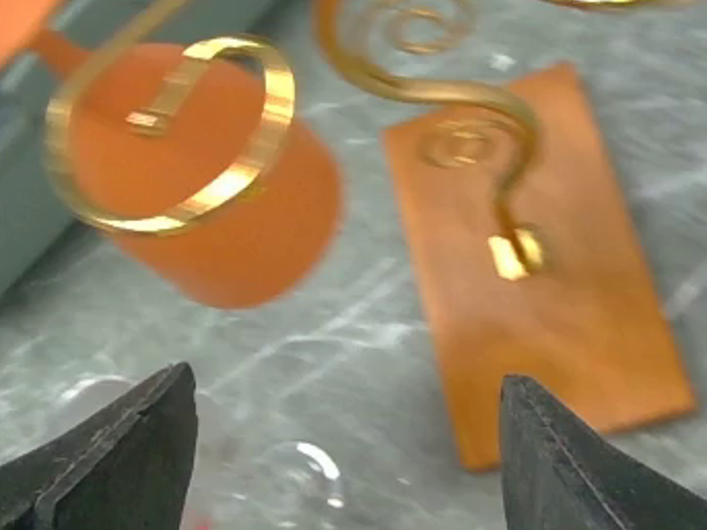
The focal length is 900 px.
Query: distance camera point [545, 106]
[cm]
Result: Depth: 51.8 centimetres.
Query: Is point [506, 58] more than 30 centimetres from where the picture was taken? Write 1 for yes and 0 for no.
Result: 1
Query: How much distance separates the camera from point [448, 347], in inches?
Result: I'd estimate 19.1 inches.
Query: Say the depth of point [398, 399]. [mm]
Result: 505 millimetres, roughly.
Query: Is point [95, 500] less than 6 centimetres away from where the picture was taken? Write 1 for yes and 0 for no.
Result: 0
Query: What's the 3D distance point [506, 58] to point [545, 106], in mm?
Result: Close to 55 millimetres.
